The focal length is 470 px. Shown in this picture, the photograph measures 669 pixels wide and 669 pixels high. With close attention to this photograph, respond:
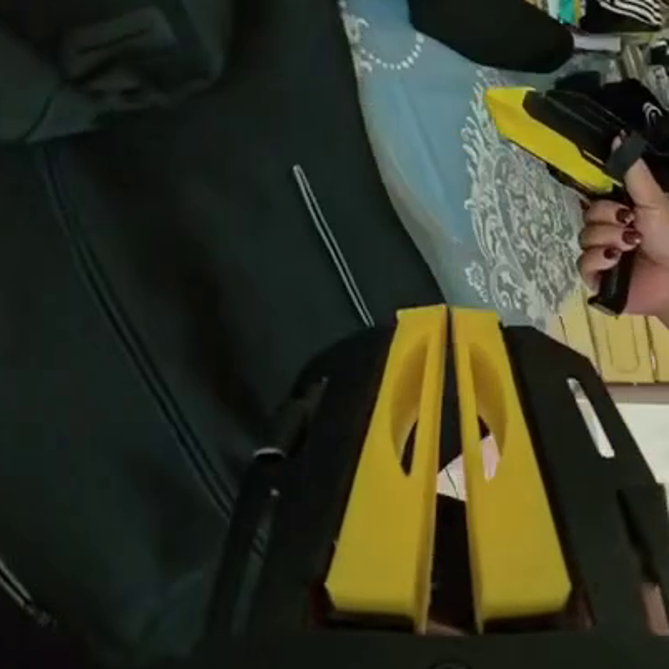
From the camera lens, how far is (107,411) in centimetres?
34.2

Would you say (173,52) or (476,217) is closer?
(173,52)

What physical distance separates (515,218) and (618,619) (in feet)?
2.31

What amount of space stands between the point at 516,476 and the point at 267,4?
46.8 cm

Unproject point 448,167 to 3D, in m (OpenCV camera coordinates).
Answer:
(0.142, -0.219, 0.579)

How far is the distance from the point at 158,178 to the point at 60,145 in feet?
0.26

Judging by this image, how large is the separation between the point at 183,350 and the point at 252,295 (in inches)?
2.86

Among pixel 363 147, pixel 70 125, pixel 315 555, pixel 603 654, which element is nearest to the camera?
pixel 603 654

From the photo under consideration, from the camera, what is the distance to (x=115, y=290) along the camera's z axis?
0.34m

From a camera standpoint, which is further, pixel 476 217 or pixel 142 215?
pixel 476 217

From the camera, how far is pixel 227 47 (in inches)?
14.36

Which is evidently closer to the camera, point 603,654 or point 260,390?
point 603,654

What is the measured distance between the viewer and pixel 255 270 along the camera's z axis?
40.0 cm

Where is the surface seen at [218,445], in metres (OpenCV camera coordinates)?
(-0.099, 0.091, 0.390)

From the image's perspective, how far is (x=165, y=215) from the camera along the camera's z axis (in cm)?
35.4

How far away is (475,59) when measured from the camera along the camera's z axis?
24.83 inches

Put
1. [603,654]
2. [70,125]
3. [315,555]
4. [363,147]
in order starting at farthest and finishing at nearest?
[363,147] > [70,125] > [315,555] > [603,654]

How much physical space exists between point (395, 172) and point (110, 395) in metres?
0.37

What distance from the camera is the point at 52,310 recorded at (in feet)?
1.03

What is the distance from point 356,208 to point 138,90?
0.738 ft

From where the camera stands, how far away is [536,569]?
6.1cm

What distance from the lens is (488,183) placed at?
637 mm

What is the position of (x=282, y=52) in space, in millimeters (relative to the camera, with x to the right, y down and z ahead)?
(-60, -260, 400)
